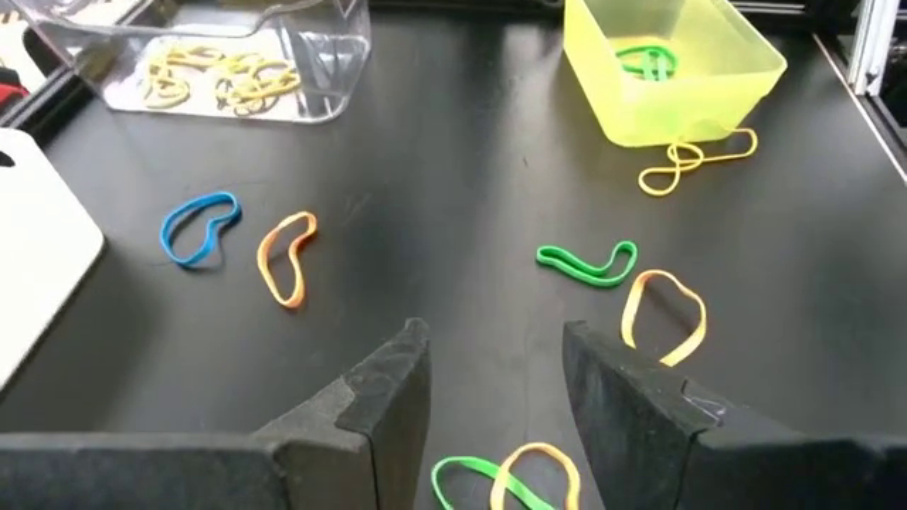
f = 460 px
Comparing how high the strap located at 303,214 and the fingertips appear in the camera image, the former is higher.
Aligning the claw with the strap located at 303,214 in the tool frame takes 121mm left and 27mm down.
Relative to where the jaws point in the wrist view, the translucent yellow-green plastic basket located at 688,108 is 45mm up.
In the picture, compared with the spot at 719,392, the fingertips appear higher.
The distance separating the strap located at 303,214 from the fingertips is 256mm.
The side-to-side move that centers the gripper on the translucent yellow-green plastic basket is 164mm right.
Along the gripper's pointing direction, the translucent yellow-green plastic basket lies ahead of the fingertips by 270mm.
